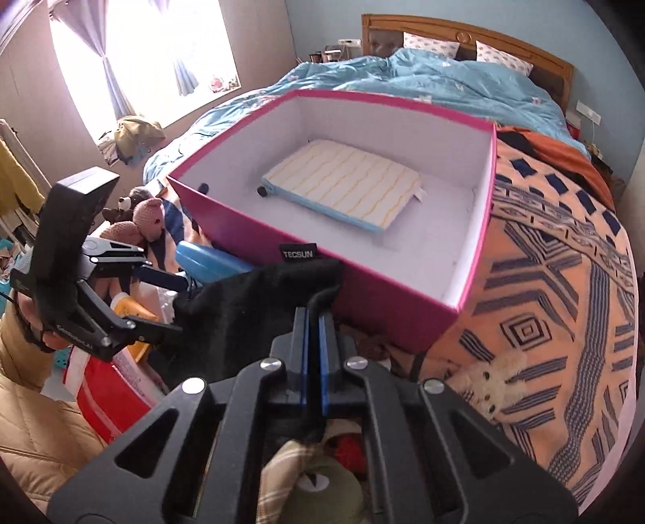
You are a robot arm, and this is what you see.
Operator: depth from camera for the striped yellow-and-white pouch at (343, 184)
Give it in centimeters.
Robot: I'd estimate 30 centimeters.
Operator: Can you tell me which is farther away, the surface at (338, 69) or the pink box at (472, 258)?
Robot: The surface at (338, 69), by depth.
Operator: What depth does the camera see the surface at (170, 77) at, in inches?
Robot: I'd estimate 64 inches.
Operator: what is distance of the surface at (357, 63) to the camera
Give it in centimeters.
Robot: Approximately 125 centimeters.
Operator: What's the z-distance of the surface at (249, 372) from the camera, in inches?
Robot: Around 3 inches.
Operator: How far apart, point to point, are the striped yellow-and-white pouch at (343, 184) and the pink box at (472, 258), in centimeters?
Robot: The distance is about 21 centimeters.
